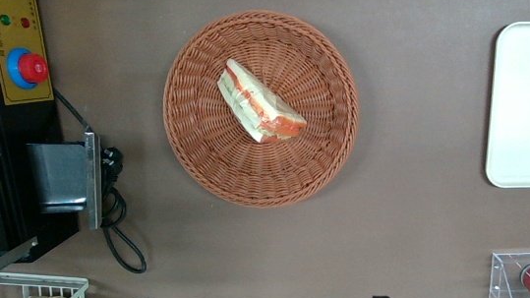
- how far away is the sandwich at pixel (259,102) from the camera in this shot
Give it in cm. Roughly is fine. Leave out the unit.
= 51
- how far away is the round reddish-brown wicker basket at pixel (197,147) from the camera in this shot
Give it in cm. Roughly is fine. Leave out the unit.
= 61
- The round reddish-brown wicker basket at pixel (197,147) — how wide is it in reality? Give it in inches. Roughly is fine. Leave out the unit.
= 11
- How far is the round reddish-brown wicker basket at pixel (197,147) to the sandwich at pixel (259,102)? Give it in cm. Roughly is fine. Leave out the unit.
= 16
